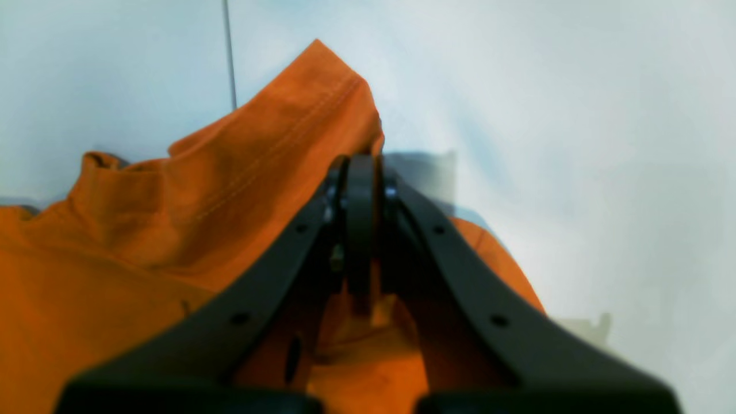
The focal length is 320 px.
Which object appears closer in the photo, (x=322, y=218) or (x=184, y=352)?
(x=184, y=352)

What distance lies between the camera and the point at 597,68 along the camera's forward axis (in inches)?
4.26

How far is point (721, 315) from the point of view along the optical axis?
4.92 inches

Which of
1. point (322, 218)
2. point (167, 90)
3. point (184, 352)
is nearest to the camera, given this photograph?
point (184, 352)

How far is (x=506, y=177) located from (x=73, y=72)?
16.9 centimetres

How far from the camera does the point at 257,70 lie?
11.5 cm

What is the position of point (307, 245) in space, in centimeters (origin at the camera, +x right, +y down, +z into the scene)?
(-1.5, 0.9, 7.8)

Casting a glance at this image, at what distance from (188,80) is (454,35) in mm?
98

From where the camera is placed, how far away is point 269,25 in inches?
4.37

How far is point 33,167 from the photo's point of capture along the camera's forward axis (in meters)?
0.127

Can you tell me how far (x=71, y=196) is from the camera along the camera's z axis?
4.95 inches

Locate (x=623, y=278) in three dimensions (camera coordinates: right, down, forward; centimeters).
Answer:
(10.1, 2.8, 12.4)

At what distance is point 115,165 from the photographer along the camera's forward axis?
4.88 inches

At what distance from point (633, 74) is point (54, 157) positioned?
222mm

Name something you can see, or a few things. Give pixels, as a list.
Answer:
- t-shirt (173, 200)

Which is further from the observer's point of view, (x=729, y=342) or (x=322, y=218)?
(x=729, y=342)

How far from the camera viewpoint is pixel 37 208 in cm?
12.8

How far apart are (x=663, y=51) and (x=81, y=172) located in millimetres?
221
